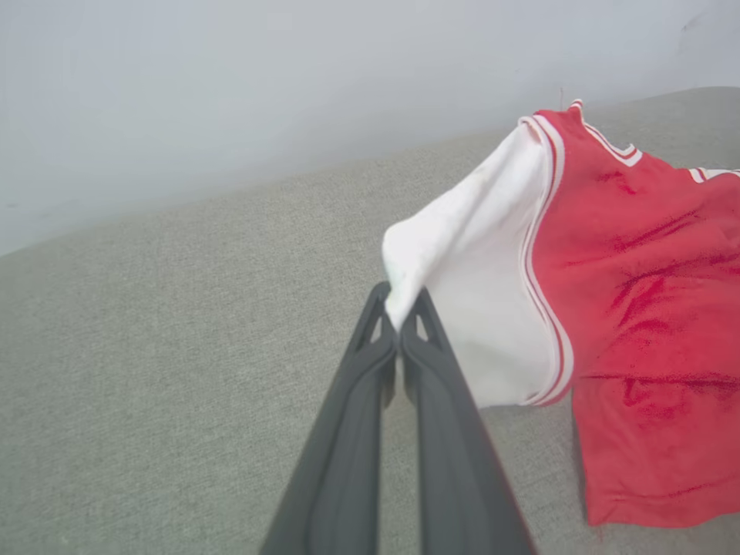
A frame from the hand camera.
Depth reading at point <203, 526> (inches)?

8.3 inches

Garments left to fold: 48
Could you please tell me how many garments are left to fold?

48 garments.

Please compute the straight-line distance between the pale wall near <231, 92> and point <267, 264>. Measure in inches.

11.3 inches

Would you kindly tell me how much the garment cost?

I'm sorry, but the price can't be determined from a photo.

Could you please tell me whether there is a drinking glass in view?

No, there isn't.

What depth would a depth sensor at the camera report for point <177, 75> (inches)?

17.7 inches

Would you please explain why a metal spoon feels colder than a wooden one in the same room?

Metal conducts heat away from your hand faster than wood does, so it feels colder even at the same temperature.

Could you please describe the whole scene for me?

A dark two-fingered gripper is at a white part of a red and white garment with striped trim. The garment lies on a plain grey surface, with a pale, hazy background behind it.

